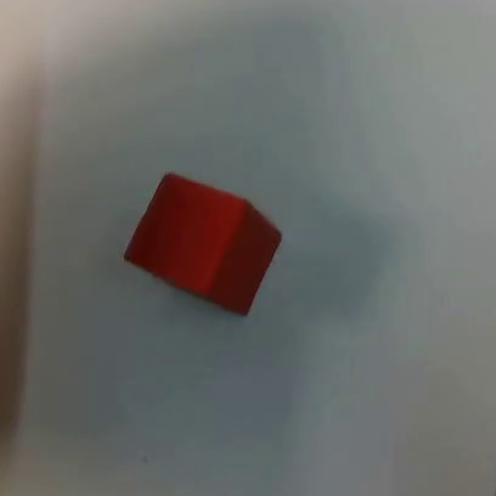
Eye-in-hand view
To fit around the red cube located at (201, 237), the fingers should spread 0.065m.
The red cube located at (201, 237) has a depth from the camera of 0.340m.
